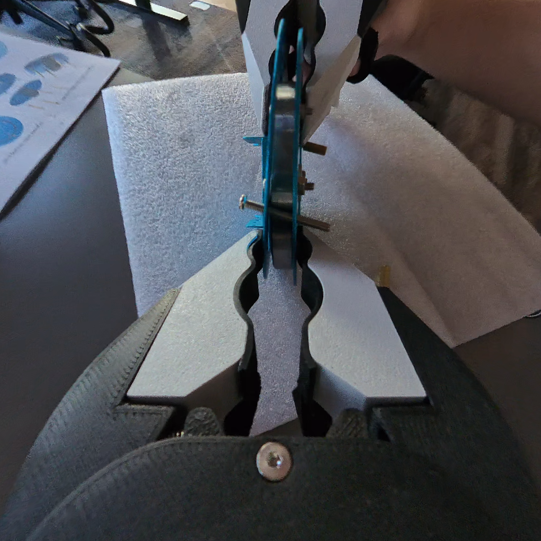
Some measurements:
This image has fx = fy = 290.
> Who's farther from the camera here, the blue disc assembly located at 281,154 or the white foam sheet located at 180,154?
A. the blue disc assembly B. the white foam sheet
B
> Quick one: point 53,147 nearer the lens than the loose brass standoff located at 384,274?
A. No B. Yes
A
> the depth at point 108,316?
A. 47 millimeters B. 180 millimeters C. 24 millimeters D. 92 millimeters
B
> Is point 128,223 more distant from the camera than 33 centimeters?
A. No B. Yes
A
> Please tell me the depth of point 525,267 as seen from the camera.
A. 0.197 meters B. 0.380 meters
A
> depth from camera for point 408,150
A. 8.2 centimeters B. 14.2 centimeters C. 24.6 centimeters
C
